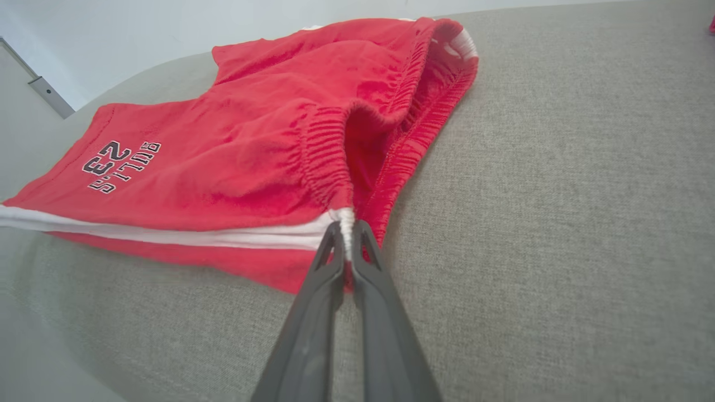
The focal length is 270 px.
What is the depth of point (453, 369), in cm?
10.3
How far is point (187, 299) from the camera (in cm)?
15.2
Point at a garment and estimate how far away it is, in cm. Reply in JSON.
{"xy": [252, 145], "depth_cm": 14.7}
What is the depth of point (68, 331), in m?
0.16
